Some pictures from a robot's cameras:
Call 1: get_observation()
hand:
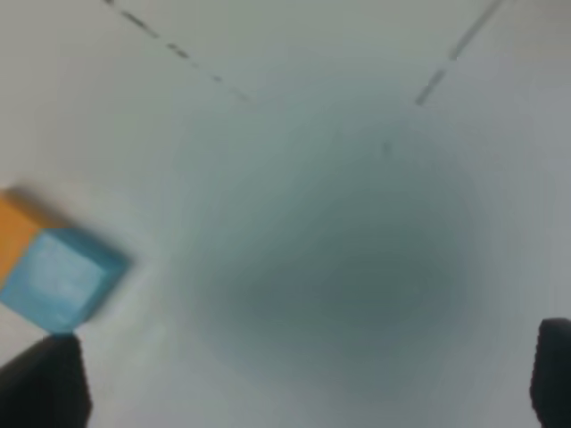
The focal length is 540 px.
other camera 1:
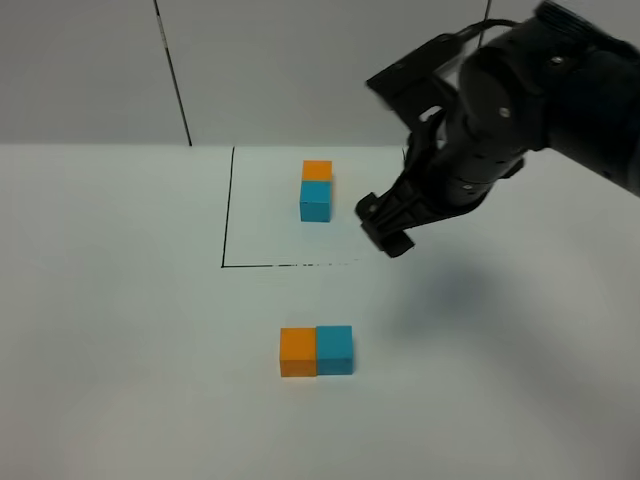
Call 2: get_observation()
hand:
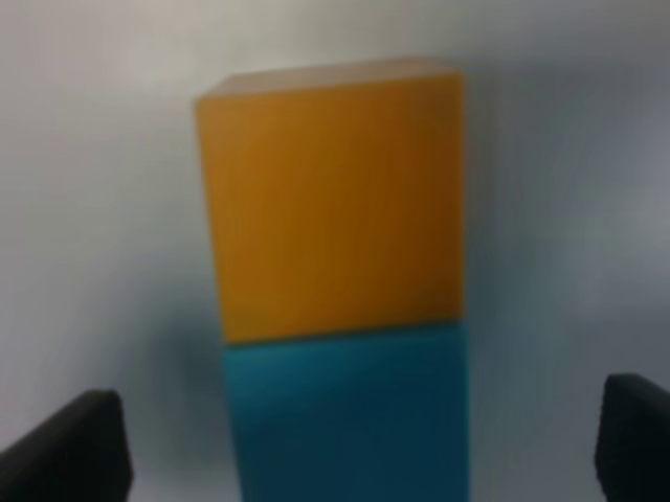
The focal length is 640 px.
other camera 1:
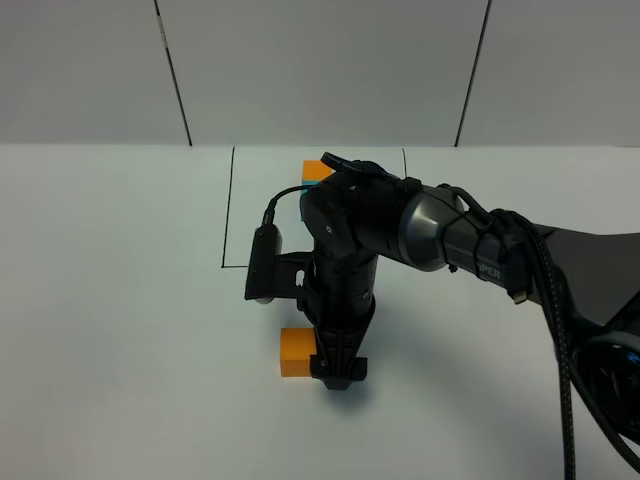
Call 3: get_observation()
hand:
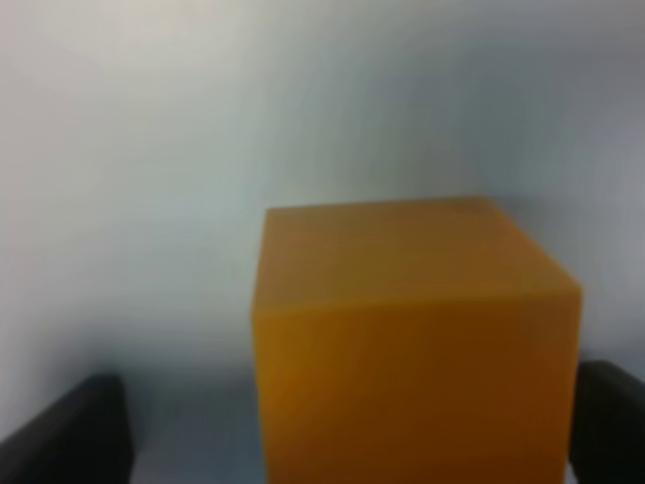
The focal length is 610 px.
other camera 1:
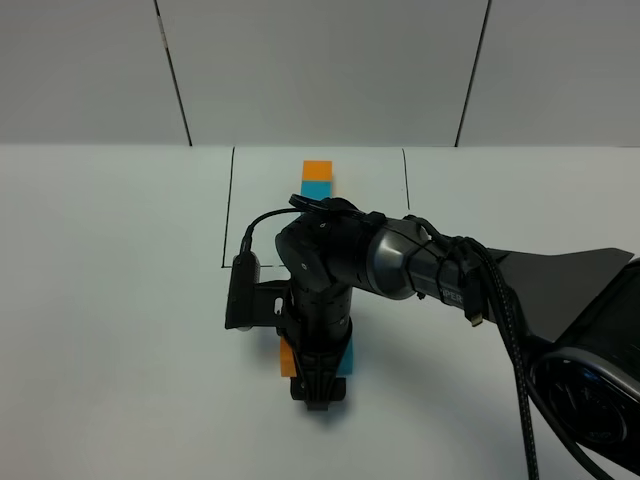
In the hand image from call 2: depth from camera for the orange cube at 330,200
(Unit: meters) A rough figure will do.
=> 0.11
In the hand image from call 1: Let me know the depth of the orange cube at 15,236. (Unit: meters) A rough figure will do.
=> 0.27
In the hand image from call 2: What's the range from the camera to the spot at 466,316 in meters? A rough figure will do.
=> 0.18
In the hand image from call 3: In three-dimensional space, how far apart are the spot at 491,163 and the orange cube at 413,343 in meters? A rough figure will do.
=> 0.05
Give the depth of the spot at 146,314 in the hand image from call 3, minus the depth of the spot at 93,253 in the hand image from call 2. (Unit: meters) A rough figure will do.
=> -0.03
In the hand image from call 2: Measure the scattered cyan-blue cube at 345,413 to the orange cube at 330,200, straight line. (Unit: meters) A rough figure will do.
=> 0.04
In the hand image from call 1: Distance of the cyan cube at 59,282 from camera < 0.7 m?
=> yes
